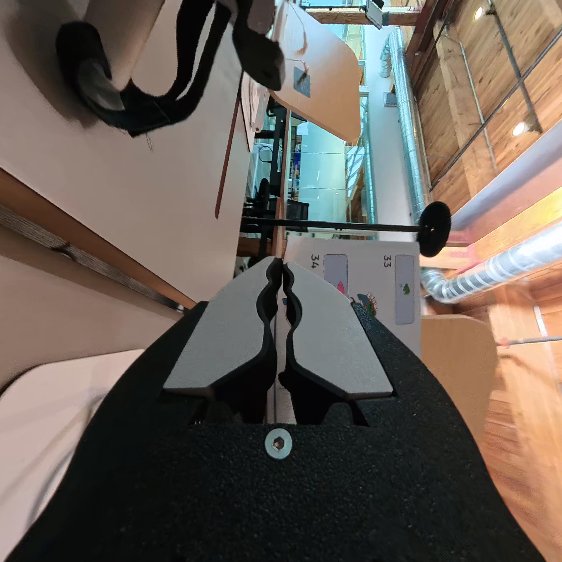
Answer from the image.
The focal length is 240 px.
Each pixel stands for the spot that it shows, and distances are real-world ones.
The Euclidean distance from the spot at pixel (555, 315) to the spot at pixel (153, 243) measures 3.46 m.
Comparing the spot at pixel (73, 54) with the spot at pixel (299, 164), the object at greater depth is the spot at pixel (299, 164).
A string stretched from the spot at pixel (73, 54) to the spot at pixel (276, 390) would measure 0.22 m.
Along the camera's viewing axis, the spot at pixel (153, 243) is 0.22 m out.
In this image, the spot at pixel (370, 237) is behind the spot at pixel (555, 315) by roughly 2.15 m.
